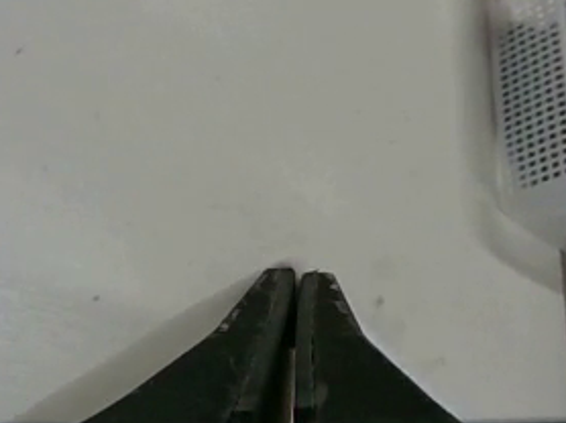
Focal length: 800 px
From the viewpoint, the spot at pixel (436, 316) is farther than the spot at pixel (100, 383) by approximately 10.6in.
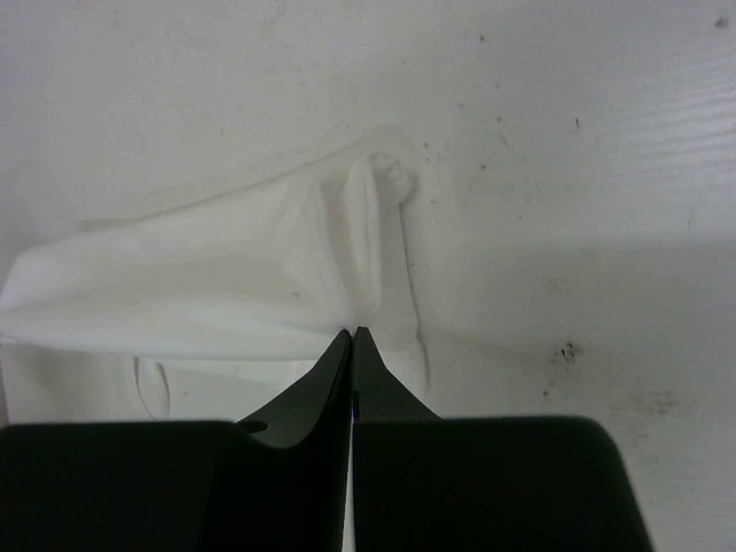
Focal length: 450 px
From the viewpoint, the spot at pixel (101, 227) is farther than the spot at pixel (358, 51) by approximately 6.8in.
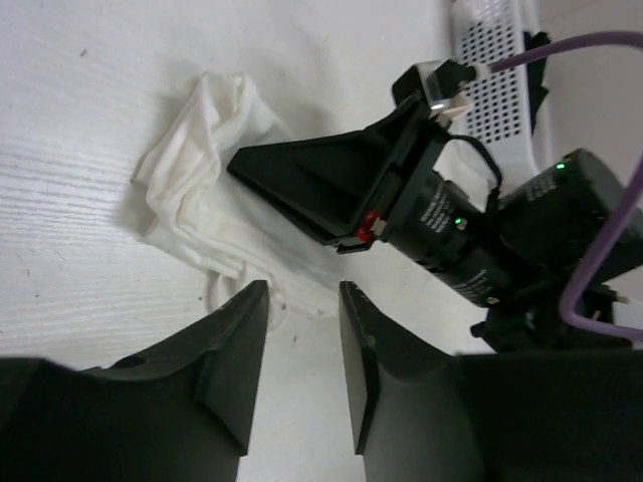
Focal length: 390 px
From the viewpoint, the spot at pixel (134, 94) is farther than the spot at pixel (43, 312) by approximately 1.6in.
